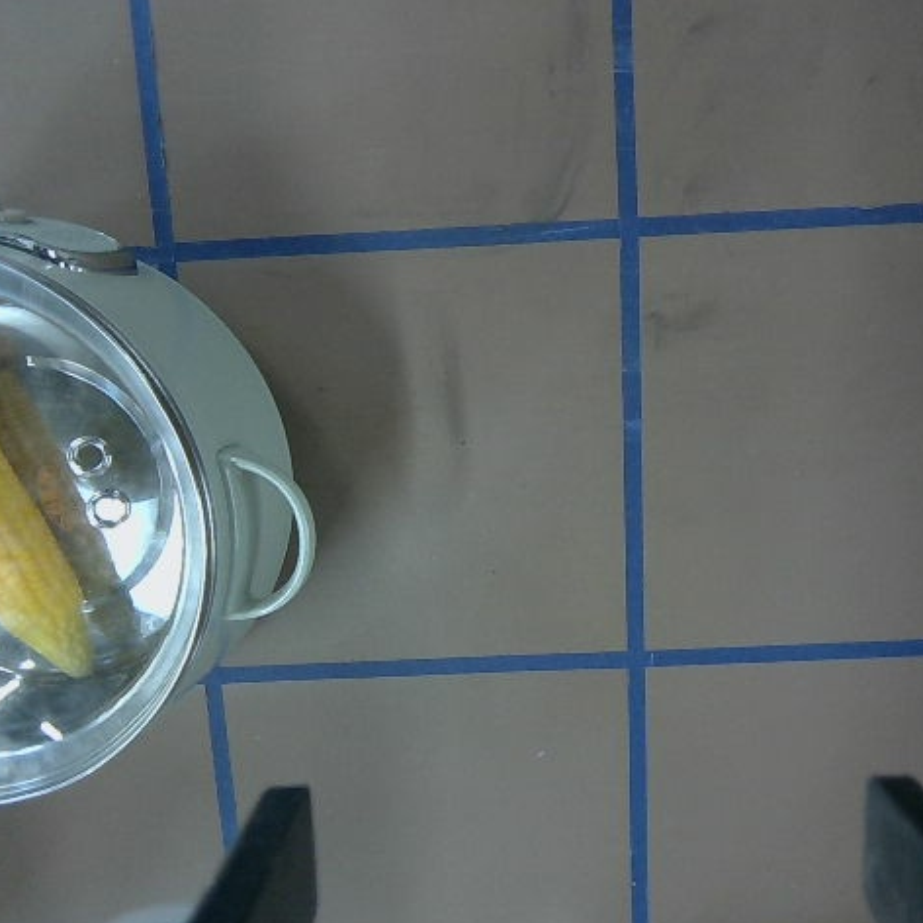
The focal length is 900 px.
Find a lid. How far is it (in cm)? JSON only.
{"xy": [47, 548], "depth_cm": 41.3}
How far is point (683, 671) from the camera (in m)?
0.511
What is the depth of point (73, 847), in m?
0.540
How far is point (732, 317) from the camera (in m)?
0.473
